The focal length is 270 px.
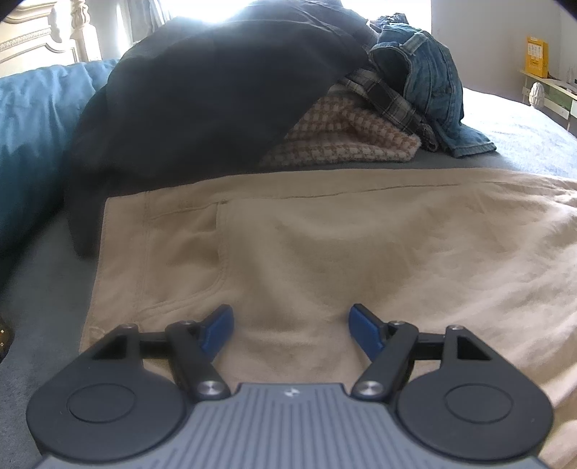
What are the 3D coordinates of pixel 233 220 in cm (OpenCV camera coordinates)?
(-4.0, -1.5, 18.8)

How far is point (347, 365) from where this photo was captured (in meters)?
0.121

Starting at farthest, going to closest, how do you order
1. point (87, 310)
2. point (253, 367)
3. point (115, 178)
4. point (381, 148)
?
point (381, 148), point (115, 178), point (87, 310), point (253, 367)

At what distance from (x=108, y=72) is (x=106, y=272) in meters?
0.472

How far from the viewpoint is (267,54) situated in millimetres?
205

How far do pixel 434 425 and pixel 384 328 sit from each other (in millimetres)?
58

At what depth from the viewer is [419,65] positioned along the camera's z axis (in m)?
0.206

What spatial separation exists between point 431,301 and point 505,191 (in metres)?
0.182

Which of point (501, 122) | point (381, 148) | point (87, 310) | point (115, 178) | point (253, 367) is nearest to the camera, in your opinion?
point (253, 367)

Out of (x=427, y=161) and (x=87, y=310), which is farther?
(x=427, y=161)

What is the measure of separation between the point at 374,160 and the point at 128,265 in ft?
0.845

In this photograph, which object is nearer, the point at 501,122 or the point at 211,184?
the point at 211,184

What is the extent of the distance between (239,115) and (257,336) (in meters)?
0.184

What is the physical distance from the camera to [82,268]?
0.648 feet

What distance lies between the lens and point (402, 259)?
0.163 meters

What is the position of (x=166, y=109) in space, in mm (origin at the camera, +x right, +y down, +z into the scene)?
(-114, -123, 206)

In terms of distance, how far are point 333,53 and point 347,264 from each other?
0.221 m

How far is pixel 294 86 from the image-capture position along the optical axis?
0.708 ft

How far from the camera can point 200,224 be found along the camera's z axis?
7.69 inches

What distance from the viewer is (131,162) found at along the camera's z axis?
205 millimetres

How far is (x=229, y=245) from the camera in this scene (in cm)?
17.9

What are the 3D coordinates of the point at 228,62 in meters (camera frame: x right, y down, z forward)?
(-0.057, -0.170, 0.205)

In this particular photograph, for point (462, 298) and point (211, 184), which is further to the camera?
point (211, 184)
